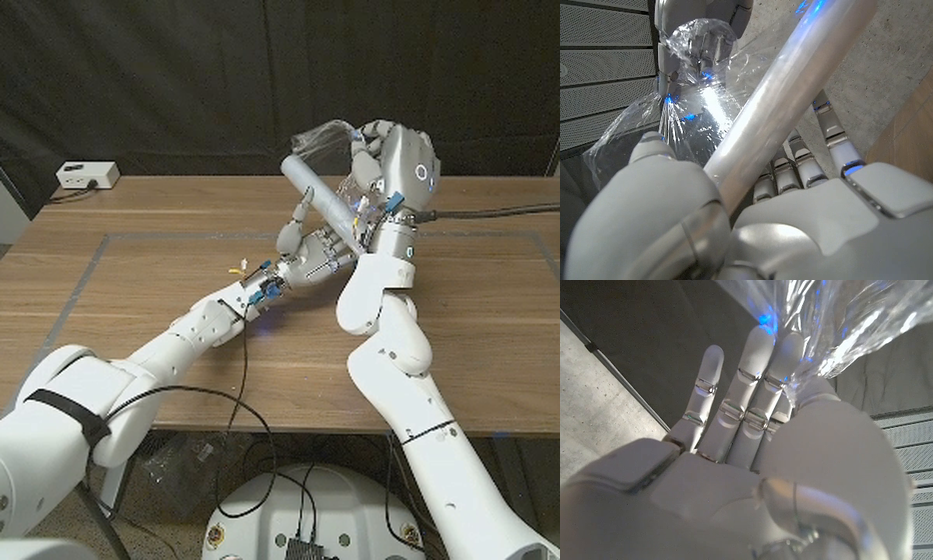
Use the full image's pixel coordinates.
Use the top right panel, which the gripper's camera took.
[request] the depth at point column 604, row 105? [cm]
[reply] Approximately 130 centimetres.
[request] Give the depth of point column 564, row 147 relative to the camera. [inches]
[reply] Approximately 47 inches.
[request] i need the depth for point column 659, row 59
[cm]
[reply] Approximately 21 centimetres.
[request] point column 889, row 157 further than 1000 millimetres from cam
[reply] No.
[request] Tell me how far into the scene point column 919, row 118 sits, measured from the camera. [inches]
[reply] Approximately 15 inches.
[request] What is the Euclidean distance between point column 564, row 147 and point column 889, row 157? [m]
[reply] Approximately 1.69 metres.
